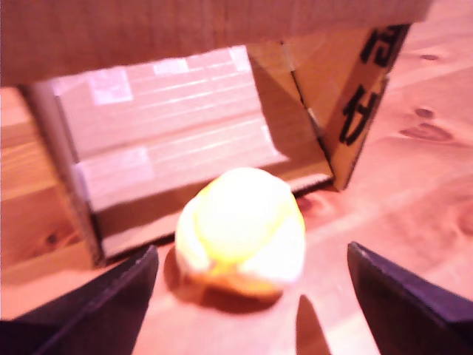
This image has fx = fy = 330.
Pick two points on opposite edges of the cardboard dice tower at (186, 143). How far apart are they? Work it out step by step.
Real size ≈ 14.4 cm
Endpoints: (62, 173), (380, 98)
Apparent size = √((380 − 62)² + (173 − 98)²) = 327 px
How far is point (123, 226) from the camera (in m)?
0.171
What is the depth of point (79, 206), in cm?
14.2
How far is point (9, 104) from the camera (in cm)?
25.4
